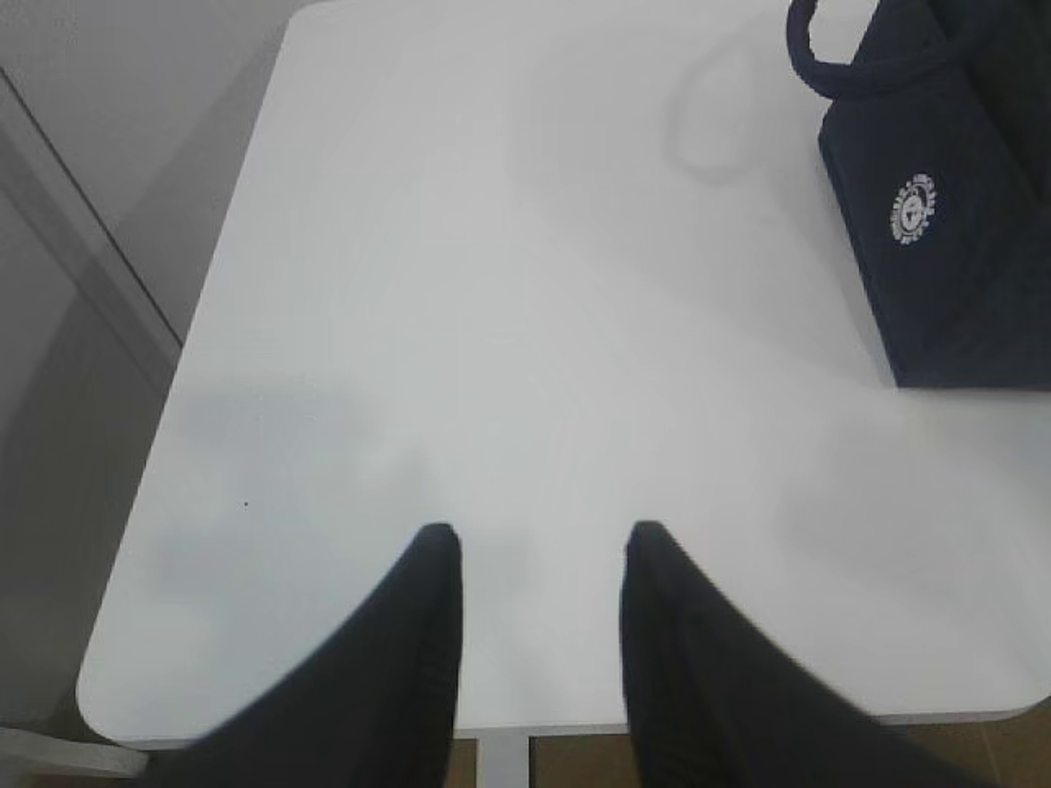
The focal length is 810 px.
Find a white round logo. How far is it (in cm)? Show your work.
Pixel: (912, 207)
Edge pixels: (897, 240), (930, 175)
Size in pixels = √((930 - 897)² + (240 - 175)²) = 73 px
Physical size ≈ 3.3 cm
Distance from the camera = focal length × physical size / size in pixels = 810 × 3.3 / 73 = 36.6 cm
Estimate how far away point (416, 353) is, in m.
0.407
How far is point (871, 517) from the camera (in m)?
0.336
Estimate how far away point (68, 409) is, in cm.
73.9
